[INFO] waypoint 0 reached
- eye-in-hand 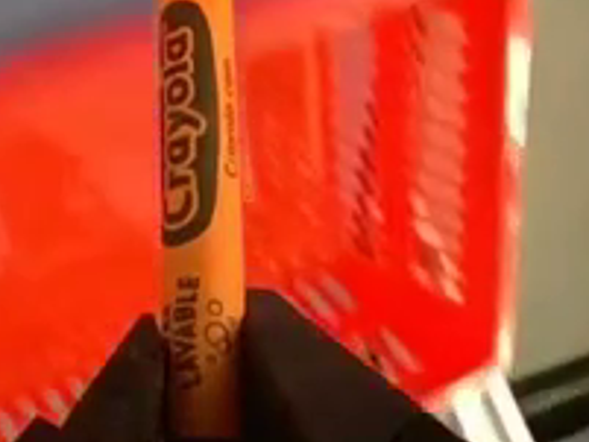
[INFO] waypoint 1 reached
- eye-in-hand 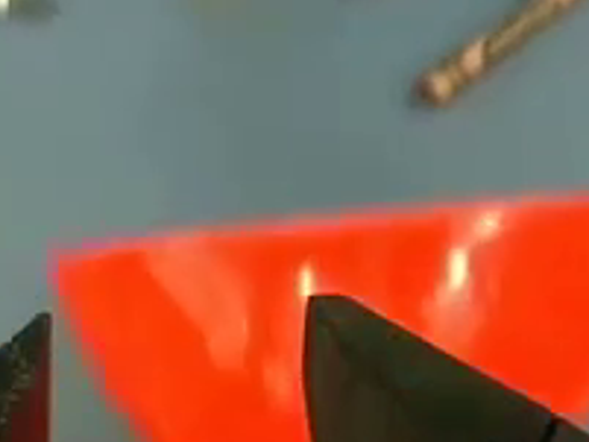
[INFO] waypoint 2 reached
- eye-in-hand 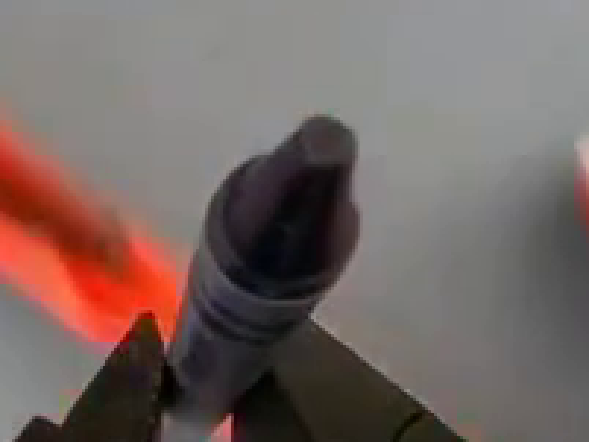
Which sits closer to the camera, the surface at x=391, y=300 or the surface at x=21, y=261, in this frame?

The surface at x=21, y=261 is the nearer one.

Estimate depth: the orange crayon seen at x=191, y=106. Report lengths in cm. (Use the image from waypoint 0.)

It's roughly 10.0 centimeters from the lens.

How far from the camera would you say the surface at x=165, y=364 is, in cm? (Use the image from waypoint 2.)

8.9 centimeters from the camera.

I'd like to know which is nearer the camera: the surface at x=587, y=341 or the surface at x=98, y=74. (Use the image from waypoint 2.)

Looks like the surface at x=98, y=74.

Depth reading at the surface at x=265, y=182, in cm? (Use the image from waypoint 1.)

Maybe 27.9 centimeters.

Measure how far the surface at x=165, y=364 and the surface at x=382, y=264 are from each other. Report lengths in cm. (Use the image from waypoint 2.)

It comes to 17.1 centimeters.

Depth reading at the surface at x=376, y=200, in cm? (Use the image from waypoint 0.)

25.3 centimeters, roughly.

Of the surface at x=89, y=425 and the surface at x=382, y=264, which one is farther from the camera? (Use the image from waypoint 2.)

That's the surface at x=382, y=264.

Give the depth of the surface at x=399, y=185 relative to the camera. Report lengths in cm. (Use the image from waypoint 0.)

24.5 centimeters.

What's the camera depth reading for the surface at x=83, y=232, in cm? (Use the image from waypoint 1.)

Looks like 27.1 centimeters.

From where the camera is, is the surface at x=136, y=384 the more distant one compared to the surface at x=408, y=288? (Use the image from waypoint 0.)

No.

